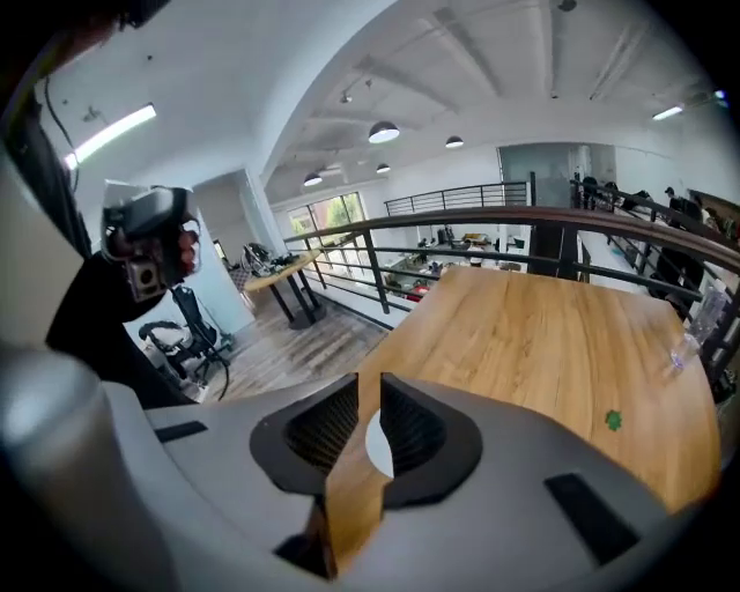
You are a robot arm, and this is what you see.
Is the spot at (x=348, y=296) farther from the camera than the spot at (x=293, y=382)? (Y/N) Y
As seen in the photo, which lies farther from the camera: the dark railing at (x=485, y=220) or the spot at (x=234, y=335)? spot at (x=234, y=335)
Camera distance of the spot at (x=527, y=276) in metres? Just the number. 0.49
the depth at the spot at (x=318, y=197) in metres? Just the number. 4.82
